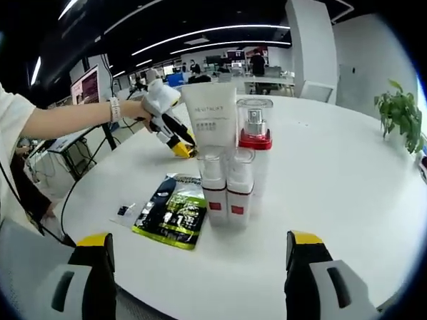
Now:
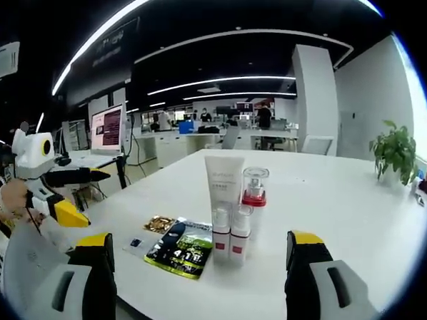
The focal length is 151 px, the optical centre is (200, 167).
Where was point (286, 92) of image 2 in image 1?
[280, 41]
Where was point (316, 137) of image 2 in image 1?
[316, 84]
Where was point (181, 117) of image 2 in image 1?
[170, 72]
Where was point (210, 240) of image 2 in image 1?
[204, 198]
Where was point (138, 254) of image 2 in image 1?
[125, 224]
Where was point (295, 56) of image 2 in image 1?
[288, 6]
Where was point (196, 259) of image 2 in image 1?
[189, 223]
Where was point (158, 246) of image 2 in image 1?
[147, 211]
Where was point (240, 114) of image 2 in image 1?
[232, 62]
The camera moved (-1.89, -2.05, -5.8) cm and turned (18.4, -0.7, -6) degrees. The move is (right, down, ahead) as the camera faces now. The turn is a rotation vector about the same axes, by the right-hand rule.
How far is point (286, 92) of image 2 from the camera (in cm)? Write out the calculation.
Same point in image 1: (280, 41)
Lens distortion: too large to triangulate
Depth ≈ 422.3 cm
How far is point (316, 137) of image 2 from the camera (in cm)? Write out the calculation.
Same point in image 1: (316, 84)
Lens distortion: too large to triangulate
Depth ≈ 93.9 cm
